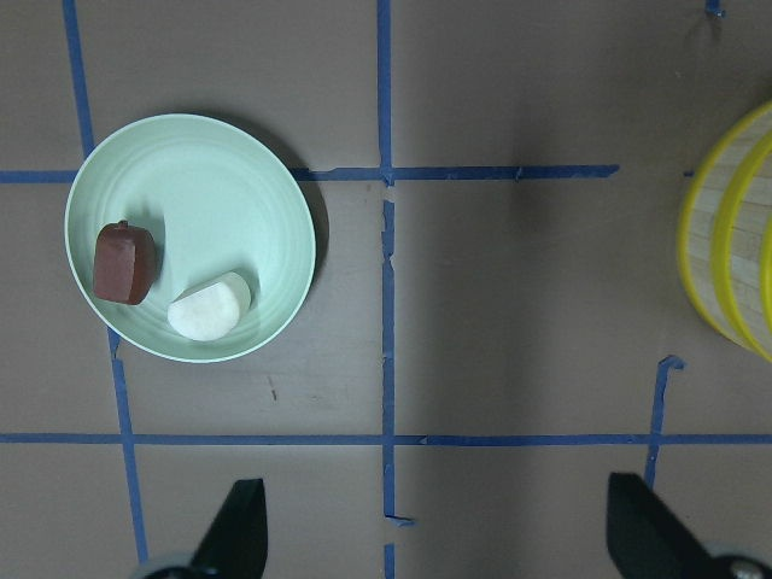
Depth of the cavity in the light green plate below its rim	0.9 inches
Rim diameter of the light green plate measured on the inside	7.4 inches
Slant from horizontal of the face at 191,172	2°
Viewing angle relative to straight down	15°
